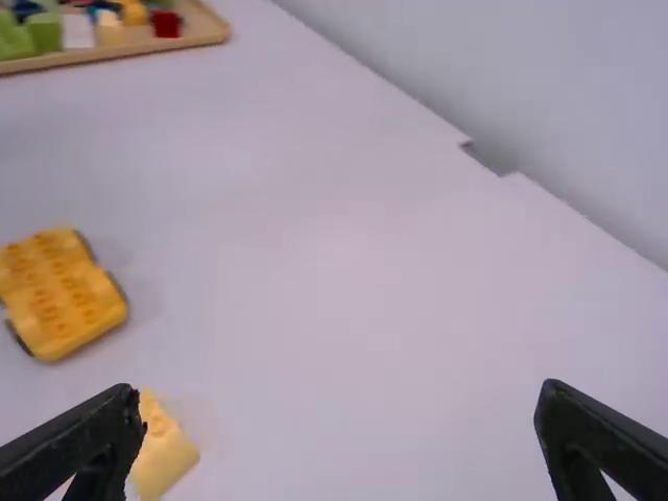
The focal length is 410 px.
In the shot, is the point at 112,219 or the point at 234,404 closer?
the point at 234,404

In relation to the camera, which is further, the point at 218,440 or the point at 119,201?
the point at 119,201

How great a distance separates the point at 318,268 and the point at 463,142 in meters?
0.273

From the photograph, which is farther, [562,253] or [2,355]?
[562,253]

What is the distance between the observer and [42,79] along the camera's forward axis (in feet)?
1.463

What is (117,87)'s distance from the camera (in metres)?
0.458

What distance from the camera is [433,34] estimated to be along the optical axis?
19.98 inches

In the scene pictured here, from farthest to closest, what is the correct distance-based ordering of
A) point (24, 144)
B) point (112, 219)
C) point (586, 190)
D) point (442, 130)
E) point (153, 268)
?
1. point (442, 130)
2. point (586, 190)
3. point (24, 144)
4. point (112, 219)
5. point (153, 268)

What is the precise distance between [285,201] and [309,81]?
0.235 meters

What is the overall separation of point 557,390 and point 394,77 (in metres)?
0.574

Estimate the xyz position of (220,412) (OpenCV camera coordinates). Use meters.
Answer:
(-0.069, 0.095, 0.245)

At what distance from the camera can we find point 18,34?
44.4 cm

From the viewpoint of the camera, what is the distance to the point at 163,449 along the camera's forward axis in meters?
0.209

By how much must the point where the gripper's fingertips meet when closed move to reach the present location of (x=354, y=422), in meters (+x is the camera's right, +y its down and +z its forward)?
(0.011, 0.069, 0.158)

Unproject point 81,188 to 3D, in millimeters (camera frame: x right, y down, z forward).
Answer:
(-218, -58, 349)

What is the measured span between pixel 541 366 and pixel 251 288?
0.728 ft

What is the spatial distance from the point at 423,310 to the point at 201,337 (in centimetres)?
16.3

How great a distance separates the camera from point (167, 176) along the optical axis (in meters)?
0.374

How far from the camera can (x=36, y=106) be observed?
414mm

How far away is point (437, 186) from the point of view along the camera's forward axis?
16.67 inches

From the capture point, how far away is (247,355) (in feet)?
0.892

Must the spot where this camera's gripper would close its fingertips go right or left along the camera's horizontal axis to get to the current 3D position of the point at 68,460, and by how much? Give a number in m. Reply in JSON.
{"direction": "left", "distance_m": 0.048}

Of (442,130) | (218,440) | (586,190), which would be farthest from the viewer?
(442,130)

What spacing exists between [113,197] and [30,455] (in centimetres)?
32.7

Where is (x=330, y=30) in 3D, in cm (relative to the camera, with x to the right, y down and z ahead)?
(-0.8, -35.8, 64.9)

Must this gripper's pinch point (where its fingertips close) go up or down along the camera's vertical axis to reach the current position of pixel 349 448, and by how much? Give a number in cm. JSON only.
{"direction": "down", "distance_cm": 8.0}

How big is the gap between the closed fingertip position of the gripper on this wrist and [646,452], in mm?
57
